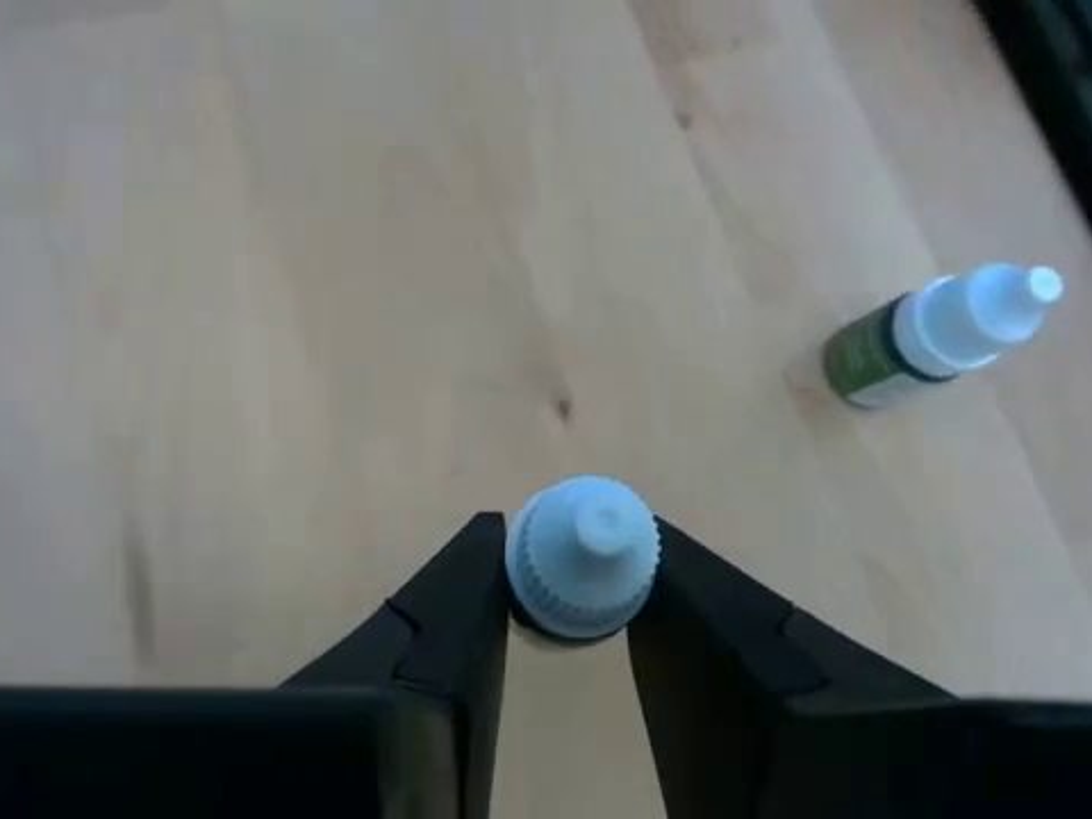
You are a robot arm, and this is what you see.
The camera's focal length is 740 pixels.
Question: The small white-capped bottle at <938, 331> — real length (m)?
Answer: 0.049m.

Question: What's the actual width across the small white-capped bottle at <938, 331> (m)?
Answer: 0.017m.

